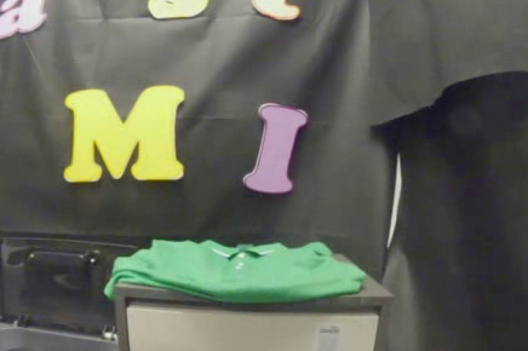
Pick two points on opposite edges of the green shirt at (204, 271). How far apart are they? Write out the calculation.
Physical span: about 37.5 cm
Endpoints: (112, 270), (367, 274)
Apparent span = sqrt((367 - 112)^2 + (274 - 270)^2) = 255 px
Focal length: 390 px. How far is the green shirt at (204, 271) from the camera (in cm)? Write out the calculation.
Distance = focal length * physical span / apparent span = 390 * 37.5 / 255 = 57.4 cm
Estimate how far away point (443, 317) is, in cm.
86.3
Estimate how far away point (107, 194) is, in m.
1.083
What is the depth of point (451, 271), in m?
0.847
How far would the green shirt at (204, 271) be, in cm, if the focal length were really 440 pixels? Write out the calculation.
Distance = focal length * physical span / apparent span = 440 * 37.5 / 255 = 64.7 cm
